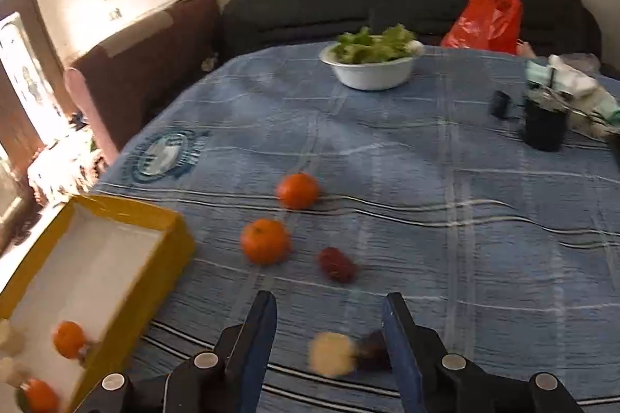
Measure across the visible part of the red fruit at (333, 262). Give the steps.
True size ≈ 3.2 cm
Endpoints: (321, 250), (352, 281)
Size in pixels = √((352 - 321)² + (281 - 250)²) = 44 px
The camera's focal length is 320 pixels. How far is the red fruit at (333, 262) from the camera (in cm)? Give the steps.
Distance = focal length · true size / size in pixels = 320 · 3.2 / 44 = 23.3 cm
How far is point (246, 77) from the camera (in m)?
0.548
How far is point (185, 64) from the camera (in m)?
1.406
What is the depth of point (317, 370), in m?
0.180
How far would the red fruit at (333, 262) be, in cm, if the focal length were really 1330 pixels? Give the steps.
Distance = focal length · true size / size in pixels = 1330 · 3.2 / 44 = 96.7 cm
